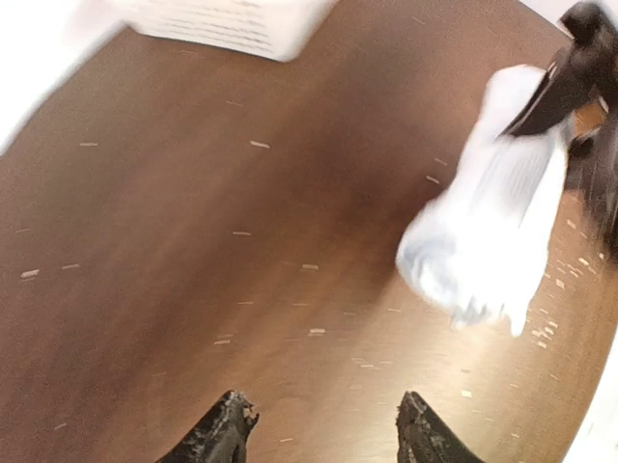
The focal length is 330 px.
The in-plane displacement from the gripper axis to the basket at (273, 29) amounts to 40 millimeters to the left and 154 millimeters up.
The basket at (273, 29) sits 273 millimeters from the gripper's fingertips.
